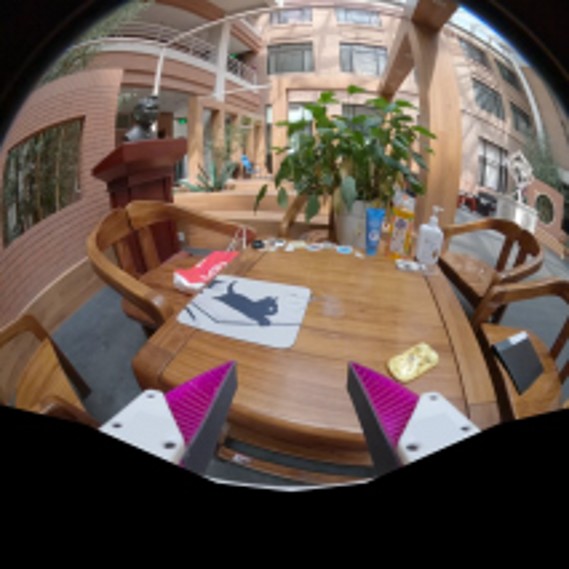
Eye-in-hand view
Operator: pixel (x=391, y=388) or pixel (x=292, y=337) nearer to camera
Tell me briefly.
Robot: Checking pixel (x=391, y=388) against pixel (x=292, y=337), the one with less depth is pixel (x=391, y=388).
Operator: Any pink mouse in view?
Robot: no
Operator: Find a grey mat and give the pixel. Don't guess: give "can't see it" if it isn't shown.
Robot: (x=252, y=311)
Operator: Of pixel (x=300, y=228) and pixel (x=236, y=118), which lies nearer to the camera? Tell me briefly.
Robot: Between pixel (x=300, y=228) and pixel (x=236, y=118), the one that comes first in depth is pixel (x=300, y=228).
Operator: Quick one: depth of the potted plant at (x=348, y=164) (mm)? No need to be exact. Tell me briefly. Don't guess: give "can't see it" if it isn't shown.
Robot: Along the camera's viewing axis, the potted plant at (x=348, y=164) is 1013 millimeters out.
